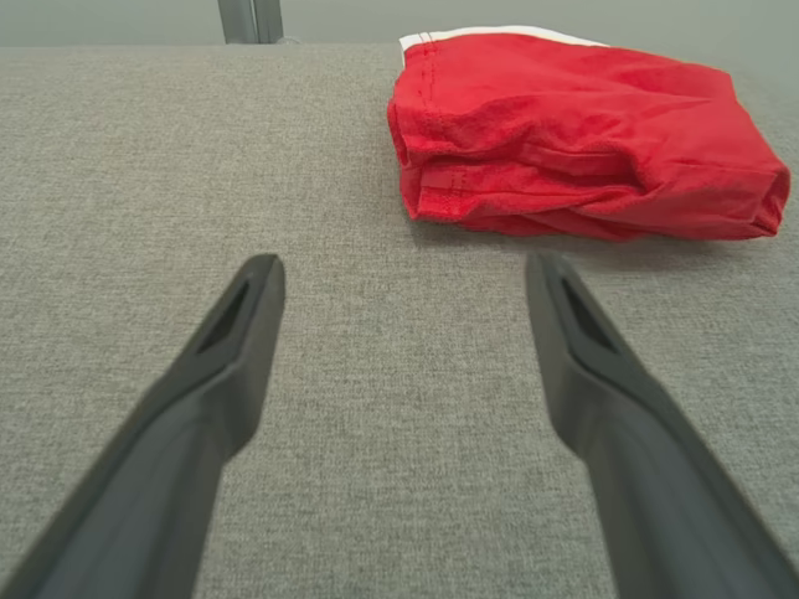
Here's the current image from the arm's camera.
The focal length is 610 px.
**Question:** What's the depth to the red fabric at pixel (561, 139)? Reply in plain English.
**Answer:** Maybe 0.234 m.

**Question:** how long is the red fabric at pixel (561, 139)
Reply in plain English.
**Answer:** Around 0.143 m, longest side.

